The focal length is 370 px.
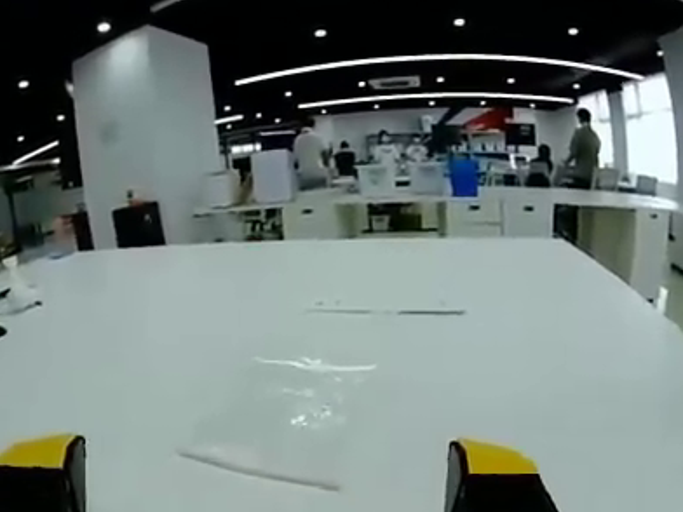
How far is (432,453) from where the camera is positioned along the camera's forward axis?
314mm

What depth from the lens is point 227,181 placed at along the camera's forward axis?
2.79 meters

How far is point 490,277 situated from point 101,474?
2.685ft

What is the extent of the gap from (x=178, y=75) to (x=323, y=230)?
1978mm

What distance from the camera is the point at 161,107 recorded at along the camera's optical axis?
2639mm

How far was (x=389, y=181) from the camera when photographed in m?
2.56

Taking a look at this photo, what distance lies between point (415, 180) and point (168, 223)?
202.5 centimetres

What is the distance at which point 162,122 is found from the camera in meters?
2.67

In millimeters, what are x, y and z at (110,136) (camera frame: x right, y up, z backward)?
(-1953, 1083, -2623)

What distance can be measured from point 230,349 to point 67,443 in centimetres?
48.4

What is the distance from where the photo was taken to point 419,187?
2779 mm

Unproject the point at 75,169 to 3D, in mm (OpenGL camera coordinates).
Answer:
(-2579, 906, -2882)

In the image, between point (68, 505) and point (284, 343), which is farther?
point (284, 343)

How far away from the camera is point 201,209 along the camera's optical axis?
9.240 ft

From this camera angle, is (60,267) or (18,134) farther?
(18,134)

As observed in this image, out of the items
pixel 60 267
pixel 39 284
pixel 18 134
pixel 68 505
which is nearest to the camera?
pixel 68 505

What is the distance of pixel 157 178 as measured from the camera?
104.56 inches

